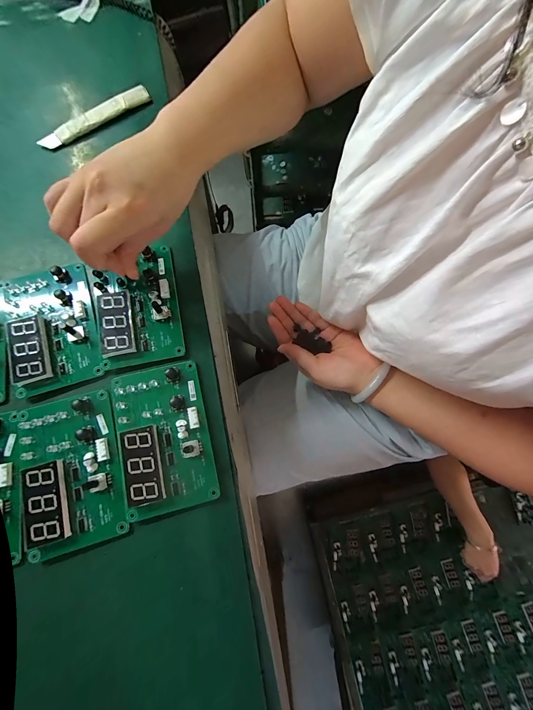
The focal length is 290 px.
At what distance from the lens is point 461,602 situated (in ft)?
2.357

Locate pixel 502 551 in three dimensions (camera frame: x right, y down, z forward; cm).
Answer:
(59.6, 49.7, 73.8)

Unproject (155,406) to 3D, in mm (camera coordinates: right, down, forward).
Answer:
(-98, 46, 259)

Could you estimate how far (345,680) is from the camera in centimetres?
69.2

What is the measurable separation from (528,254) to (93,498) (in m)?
0.352

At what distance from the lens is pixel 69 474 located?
0.797ft

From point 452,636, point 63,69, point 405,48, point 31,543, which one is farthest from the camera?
point 452,636

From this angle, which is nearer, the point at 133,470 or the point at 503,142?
the point at 503,142

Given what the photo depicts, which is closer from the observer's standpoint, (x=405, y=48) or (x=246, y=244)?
(x=405, y=48)

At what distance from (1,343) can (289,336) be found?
0.975ft

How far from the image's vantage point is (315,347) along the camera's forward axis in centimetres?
36.7

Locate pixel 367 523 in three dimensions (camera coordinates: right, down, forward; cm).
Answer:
(25.9, 43.1, 74.8)

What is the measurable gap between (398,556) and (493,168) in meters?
0.864

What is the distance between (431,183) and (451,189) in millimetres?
14

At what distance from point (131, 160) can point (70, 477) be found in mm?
255

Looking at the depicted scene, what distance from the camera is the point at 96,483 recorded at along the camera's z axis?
23.5cm

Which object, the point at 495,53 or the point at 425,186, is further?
the point at 425,186

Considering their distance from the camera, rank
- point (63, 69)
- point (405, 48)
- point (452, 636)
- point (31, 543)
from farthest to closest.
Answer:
1. point (452, 636)
2. point (63, 69)
3. point (31, 543)
4. point (405, 48)

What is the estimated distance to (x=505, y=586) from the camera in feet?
2.406

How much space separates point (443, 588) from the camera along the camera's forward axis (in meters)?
0.717

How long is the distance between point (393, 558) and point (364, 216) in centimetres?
84.2

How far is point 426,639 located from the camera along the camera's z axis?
70.4 centimetres

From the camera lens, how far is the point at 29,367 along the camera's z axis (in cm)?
25.7
